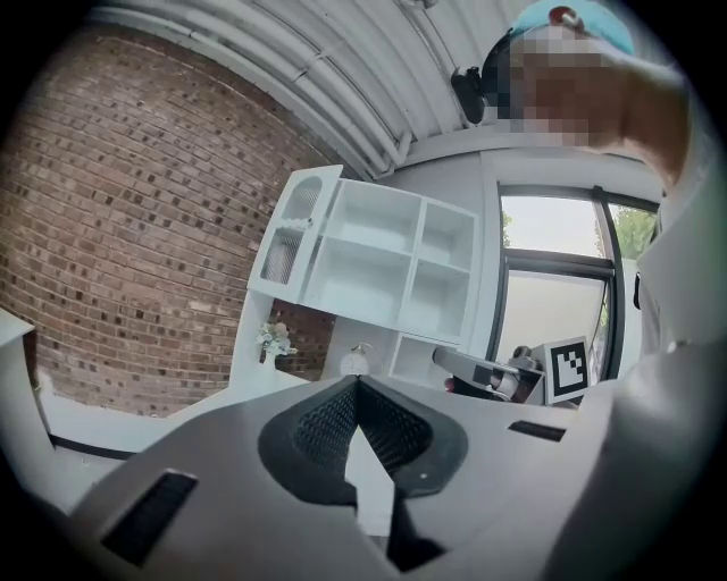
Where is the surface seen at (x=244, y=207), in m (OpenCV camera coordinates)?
(-0.676, -0.476, 0.823)

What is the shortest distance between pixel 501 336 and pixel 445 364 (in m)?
1.170

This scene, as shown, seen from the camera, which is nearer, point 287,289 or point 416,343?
point 287,289

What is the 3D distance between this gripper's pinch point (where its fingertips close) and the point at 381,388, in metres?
0.023

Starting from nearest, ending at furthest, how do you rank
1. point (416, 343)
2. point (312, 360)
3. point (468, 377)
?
point (468, 377)
point (416, 343)
point (312, 360)

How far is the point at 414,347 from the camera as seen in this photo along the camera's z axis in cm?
103.7

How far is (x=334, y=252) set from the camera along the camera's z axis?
3.027ft

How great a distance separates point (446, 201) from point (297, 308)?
1.364 meters

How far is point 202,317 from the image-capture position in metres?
0.722

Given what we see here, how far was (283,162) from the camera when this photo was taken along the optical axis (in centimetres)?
93.8

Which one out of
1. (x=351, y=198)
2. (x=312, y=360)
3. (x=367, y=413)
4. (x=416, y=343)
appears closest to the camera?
(x=367, y=413)

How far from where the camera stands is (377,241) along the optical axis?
3.224 ft

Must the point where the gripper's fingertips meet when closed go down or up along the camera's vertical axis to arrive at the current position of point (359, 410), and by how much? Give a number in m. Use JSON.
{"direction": "down", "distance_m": 0.025}

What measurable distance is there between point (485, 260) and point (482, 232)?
0.202m

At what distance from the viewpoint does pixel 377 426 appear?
81 millimetres

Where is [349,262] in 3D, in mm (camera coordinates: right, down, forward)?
(-70, -150, 956)

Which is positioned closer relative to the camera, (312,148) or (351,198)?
(351,198)

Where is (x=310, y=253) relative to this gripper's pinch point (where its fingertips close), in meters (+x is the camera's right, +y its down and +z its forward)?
(-0.222, -0.203, 0.583)

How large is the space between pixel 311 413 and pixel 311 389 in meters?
0.023

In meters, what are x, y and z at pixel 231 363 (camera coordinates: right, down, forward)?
(-0.795, 0.456, 0.847)

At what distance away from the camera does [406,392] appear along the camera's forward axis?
8.3cm

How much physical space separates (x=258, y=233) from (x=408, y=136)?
4.992ft

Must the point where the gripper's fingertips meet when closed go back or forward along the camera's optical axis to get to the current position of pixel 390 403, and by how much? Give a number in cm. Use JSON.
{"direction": "back", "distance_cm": 3.6}

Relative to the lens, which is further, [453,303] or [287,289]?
[453,303]

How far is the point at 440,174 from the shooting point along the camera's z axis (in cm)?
121.6

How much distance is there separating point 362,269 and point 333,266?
169mm

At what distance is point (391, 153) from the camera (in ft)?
3.653
